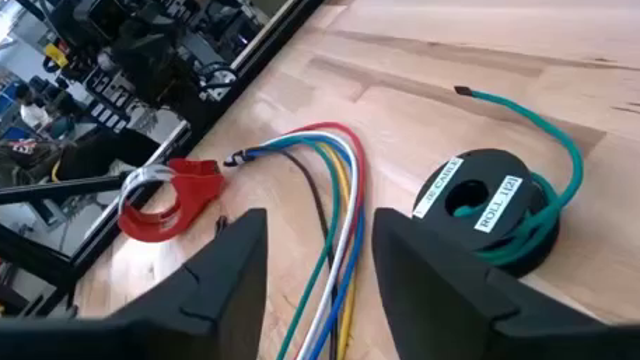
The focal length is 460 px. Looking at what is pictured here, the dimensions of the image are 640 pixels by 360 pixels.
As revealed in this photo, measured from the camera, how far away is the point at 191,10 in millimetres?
597

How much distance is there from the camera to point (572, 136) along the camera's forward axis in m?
0.275

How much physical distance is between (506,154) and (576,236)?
0.171 ft

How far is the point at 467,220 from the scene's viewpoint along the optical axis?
0.246 metres

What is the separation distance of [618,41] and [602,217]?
0.127m

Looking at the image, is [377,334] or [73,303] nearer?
[377,334]

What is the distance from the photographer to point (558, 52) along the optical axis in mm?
321

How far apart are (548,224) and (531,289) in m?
0.183

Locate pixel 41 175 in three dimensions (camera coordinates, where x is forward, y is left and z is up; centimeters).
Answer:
(286.1, 185.5, 2.5)

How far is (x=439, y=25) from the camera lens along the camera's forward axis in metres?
0.450

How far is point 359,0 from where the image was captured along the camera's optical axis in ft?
2.101

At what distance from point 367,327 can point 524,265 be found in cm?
10.1

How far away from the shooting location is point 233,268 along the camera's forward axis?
0.239 feet

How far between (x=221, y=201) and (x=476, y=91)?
325mm

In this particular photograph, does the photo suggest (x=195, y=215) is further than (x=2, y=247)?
No

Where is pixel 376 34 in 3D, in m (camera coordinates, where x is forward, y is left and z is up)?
(0.536, -0.065, 0.173)

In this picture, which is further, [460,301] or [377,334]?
[377,334]

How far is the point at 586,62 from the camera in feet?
0.982

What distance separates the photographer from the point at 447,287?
73 millimetres

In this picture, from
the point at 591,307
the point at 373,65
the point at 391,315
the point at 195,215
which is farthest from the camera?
the point at 195,215

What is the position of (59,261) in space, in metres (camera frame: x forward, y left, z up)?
(0.735, 0.439, -0.137)

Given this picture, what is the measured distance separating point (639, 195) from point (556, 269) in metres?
0.052

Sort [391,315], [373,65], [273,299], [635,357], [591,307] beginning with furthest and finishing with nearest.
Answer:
[373,65] > [273,299] > [591,307] > [391,315] > [635,357]
